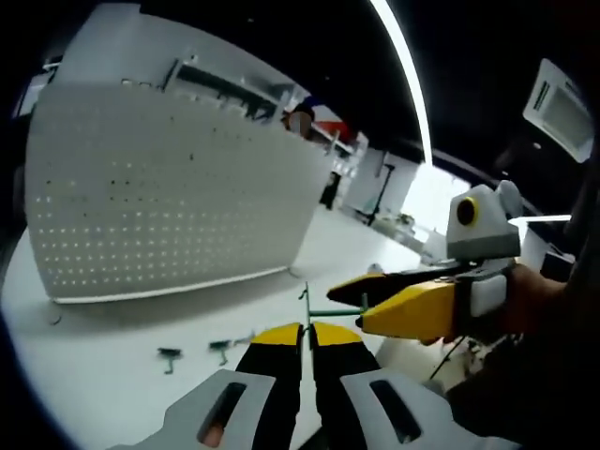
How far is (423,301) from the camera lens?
73mm

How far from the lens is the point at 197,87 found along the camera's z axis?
1.818 m

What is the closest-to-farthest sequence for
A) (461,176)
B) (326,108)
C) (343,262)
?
(343,262), (326,108), (461,176)

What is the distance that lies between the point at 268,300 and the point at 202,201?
28.3cm

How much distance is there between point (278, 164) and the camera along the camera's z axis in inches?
16.55

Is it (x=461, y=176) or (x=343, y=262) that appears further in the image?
(x=461, y=176)

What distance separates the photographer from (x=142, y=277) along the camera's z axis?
284 mm

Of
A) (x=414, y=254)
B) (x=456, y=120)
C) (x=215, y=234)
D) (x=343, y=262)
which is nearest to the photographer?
(x=215, y=234)

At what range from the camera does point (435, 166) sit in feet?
14.518

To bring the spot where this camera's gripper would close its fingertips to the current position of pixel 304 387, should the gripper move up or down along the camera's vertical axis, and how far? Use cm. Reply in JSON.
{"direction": "down", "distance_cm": 22.3}

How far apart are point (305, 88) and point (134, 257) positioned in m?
3.838

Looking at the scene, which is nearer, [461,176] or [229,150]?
[229,150]

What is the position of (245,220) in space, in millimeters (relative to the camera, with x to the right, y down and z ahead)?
(-127, -19, 427)

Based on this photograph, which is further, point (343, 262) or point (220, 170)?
point (343, 262)

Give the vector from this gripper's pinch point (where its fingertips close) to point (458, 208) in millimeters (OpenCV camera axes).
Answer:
(143, -69, 14)

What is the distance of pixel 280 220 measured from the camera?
1.697 ft

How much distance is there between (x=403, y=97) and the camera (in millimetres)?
2571

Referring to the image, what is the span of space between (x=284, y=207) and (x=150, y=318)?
1.320 ft

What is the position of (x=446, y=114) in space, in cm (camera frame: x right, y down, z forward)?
(253.1, -201.0, 238.6)

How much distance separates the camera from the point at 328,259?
2.779 feet

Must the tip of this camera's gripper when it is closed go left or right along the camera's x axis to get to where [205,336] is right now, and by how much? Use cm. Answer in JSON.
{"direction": "left", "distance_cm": 17.4}

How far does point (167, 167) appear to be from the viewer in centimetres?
25.0

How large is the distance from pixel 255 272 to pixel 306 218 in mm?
215

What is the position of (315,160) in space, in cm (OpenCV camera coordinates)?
(3.3, -18.0, 50.4)

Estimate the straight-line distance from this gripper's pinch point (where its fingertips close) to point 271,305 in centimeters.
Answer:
36.4

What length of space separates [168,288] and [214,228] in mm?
170

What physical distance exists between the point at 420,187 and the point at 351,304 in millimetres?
5631
